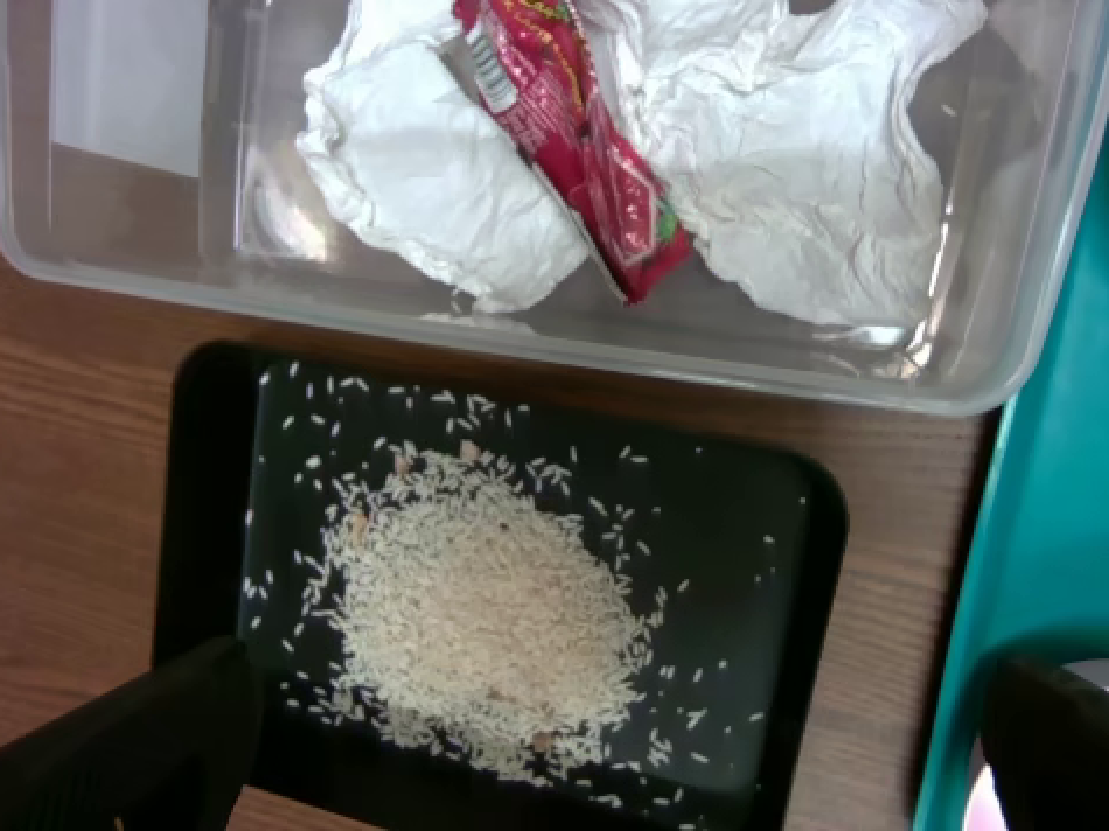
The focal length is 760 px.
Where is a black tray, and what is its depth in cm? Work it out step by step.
Pixel: (734, 493)
Endpoints: (161, 557), (810, 684)
Apparent size = sqrt((810 - 161)**2 + (684 - 557)**2) = 661 px
Real size ~ 27.6 cm
Distance = focal length * real size / apparent size = 760 * 27.6 / 661 = 31.7 cm
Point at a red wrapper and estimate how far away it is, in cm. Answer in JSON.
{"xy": [521, 29], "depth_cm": 26.7}
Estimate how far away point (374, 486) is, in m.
0.33
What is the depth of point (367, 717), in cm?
34.7
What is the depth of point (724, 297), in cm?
29.0
